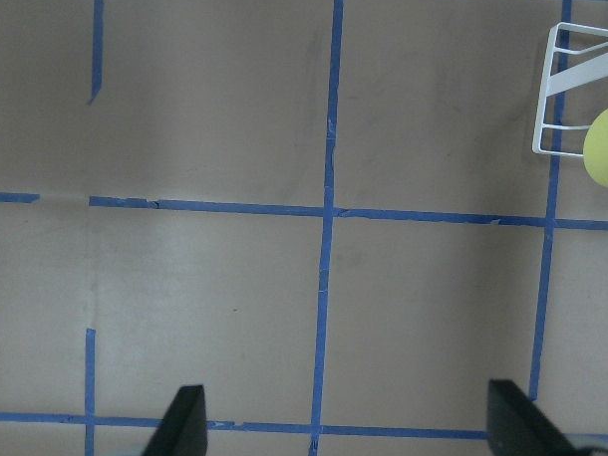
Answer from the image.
<question>Check whether the distance from the camera to the surface at (285, 115) is below 110 centimetres.</question>
<answer>Yes</answer>
<question>Is the gap between the camera and the surface at (468, 416) smaller than 23 centimetres?</question>
<answer>No</answer>
<question>Say the depth of the surface at (292, 103). Answer in a sentence.</question>
<answer>The camera sees the surface at (292, 103) at a depth of 47.7 centimetres.</answer>
